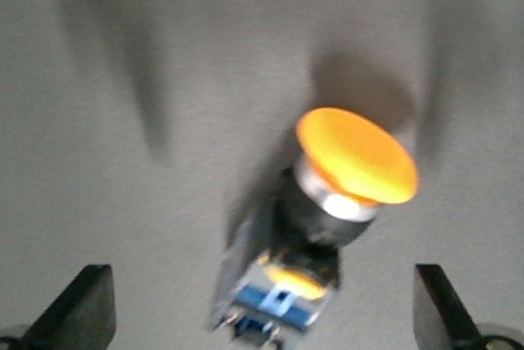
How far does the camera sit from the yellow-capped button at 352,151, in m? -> 0.150 m.
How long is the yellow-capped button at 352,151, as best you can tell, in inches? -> 1.5 in.
